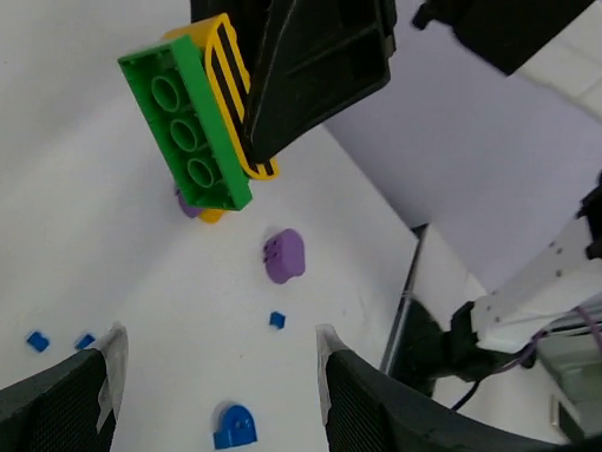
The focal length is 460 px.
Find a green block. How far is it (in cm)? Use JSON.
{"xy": [164, 73], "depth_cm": 15.3}
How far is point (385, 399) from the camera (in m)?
0.09
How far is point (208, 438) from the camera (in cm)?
44.9
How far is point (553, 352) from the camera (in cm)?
101.4
